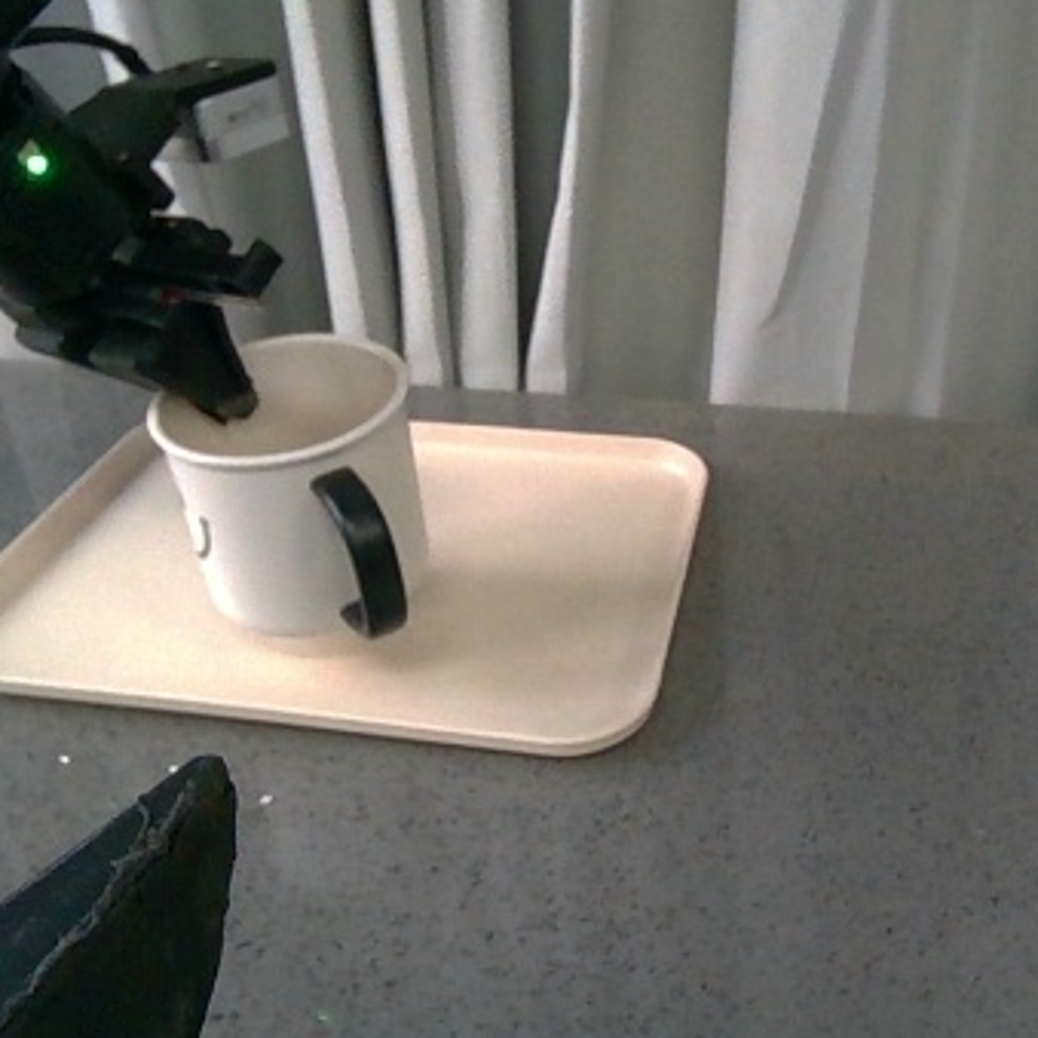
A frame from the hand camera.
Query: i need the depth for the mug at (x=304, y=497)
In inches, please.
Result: 16.8 in
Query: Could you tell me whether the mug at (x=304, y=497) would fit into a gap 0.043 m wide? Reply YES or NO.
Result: NO
